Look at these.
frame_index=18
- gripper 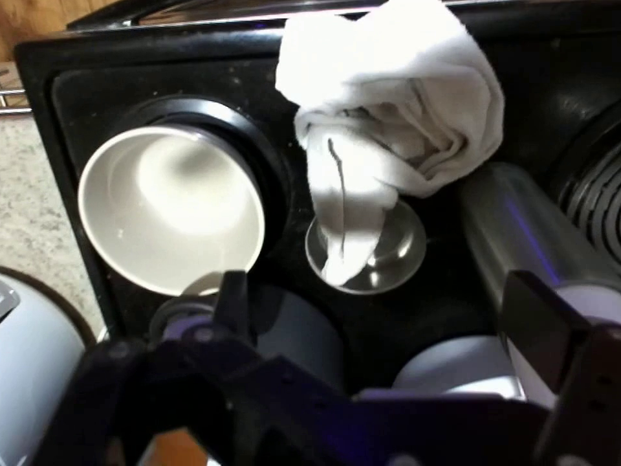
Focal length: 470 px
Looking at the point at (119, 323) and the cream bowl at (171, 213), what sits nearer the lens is the cream bowl at (171, 213).
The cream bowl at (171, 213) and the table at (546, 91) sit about 13.9 inches from each other.
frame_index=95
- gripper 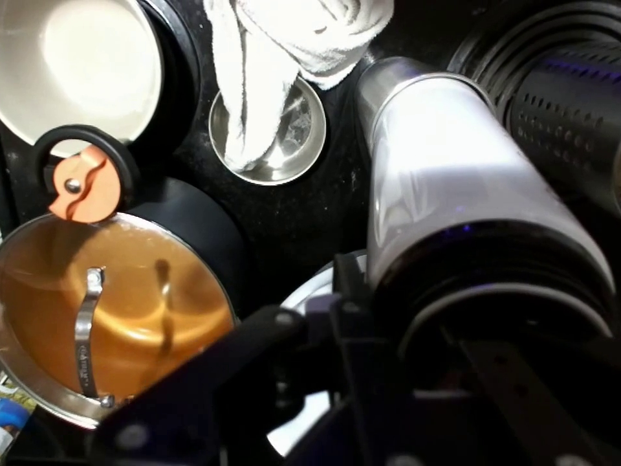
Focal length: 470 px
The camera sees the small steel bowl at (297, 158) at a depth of 19.0 inches.
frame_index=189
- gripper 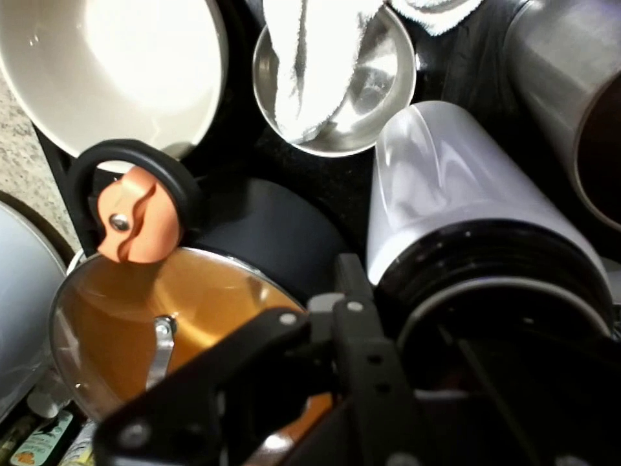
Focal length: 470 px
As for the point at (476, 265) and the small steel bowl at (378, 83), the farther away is the small steel bowl at (378, 83).
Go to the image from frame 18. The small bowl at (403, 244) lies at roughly 17.8 inches from the camera.
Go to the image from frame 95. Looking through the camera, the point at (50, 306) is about 19.0 inches away.
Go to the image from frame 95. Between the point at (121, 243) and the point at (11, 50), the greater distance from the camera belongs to the point at (121, 243).
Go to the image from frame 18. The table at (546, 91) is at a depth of 15.9 inches.
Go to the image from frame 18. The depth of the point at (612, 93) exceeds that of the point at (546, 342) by 10.4 inches.
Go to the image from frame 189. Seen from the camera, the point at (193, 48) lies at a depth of 13.8 inches.
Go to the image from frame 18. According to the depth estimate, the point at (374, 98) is 14.3 inches from the camera.
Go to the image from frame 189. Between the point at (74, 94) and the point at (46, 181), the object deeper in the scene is the point at (46, 181).
